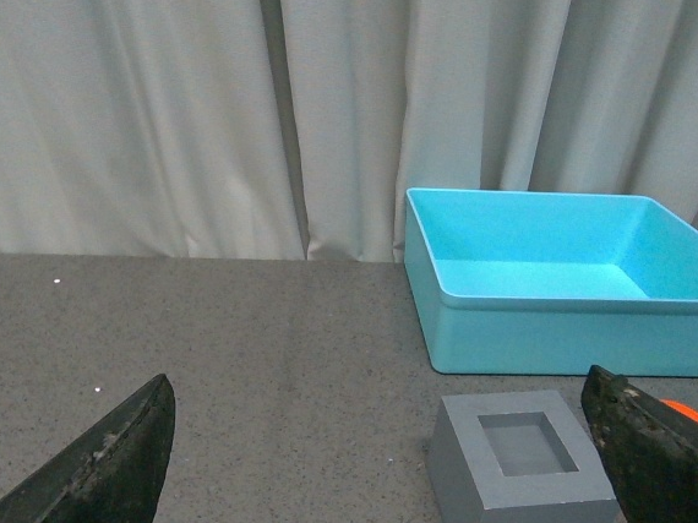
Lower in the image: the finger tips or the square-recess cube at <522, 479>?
the square-recess cube at <522, 479>
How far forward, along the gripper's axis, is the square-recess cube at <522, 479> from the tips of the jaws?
approximately 12.2 cm
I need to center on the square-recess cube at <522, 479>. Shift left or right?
right
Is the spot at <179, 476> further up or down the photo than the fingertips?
down
